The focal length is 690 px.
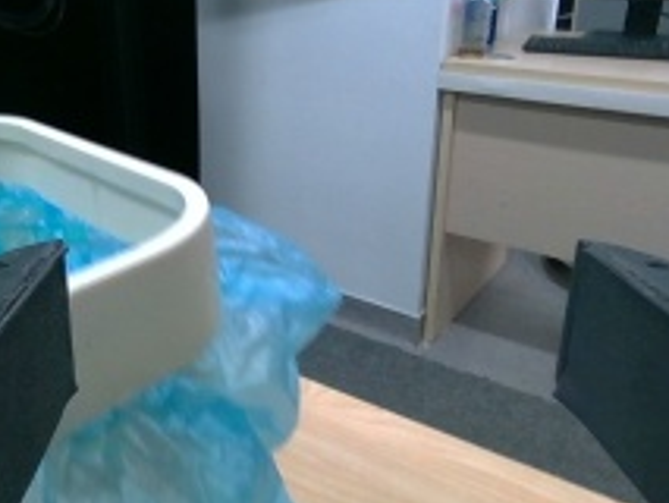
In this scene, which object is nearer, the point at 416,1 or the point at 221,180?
the point at 416,1

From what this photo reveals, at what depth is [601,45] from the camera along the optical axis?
5.299 feet

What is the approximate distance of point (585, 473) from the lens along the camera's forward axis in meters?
1.423

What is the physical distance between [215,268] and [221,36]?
174.1 centimetres

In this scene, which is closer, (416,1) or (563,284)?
(416,1)

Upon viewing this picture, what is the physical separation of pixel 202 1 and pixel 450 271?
0.972 m

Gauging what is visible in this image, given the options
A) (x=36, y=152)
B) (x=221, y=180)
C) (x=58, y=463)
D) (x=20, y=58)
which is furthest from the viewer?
(x=221, y=180)

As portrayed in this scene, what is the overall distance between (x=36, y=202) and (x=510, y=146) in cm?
138.7

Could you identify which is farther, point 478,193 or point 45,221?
point 478,193

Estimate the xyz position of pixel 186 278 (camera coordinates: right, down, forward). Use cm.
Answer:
(-3.6, 0.6, 16.2)

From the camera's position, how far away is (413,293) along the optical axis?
1790 mm

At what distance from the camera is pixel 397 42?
155.2 centimetres

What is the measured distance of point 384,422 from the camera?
0.622m

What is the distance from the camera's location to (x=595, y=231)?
1.519 metres

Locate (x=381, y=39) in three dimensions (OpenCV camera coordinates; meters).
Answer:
(0.104, -0.485, 1.568)

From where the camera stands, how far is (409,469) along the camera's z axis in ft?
1.869

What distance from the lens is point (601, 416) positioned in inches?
3.85

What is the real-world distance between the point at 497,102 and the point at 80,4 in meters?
0.995

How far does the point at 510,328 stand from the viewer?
1.897 m

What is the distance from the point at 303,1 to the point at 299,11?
0.024m

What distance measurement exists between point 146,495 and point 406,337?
1.704 m

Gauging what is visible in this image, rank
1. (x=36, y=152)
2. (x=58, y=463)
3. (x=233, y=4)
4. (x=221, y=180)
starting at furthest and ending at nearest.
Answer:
(x=221, y=180) > (x=233, y=4) > (x=36, y=152) > (x=58, y=463)

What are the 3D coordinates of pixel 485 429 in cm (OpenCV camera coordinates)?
(32.1, 38.3, 153.2)
